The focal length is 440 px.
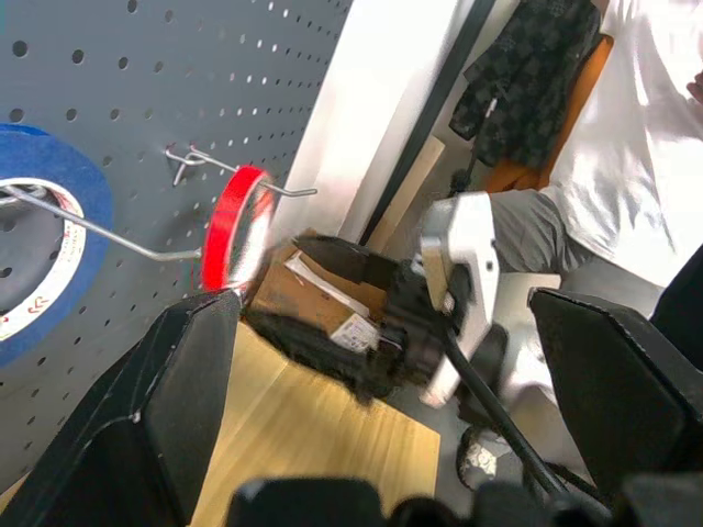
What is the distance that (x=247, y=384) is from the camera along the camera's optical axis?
16.50 inches

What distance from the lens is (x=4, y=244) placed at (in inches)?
6.62

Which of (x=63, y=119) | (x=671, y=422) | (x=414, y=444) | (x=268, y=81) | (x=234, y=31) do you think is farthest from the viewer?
(x=414, y=444)

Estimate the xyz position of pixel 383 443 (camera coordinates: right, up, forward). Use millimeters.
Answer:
(32, -179, 439)

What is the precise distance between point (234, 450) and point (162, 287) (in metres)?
0.147

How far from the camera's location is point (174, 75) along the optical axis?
231mm

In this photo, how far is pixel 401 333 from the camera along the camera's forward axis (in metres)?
0.204

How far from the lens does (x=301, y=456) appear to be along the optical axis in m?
0.381

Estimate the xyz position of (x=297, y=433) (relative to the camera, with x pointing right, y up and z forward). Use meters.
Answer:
(-0.050, -0.154, 0.399)

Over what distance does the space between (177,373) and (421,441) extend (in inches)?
17.76

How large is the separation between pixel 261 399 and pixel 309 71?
0.307m

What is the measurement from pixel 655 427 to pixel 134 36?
234 mm

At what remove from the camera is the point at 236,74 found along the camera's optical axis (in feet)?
0.934

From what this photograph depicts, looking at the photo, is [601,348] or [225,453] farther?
[225,453]

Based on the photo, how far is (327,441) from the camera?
0.407 metres

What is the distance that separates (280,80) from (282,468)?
0.319 metres

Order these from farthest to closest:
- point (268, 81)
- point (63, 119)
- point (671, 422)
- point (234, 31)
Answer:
1. point (268, 81)
2. point (234, 31)
3. point (63, 119)
4. point (671, 422)

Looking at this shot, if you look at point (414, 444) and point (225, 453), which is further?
point (414, 444)

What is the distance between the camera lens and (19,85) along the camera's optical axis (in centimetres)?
15.4

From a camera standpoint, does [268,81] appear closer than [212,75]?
No

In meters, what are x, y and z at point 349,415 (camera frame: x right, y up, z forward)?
(-0.002, -0.154, 0.448)

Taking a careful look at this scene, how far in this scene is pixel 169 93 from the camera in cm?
23.5

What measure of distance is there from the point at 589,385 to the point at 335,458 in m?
0.354
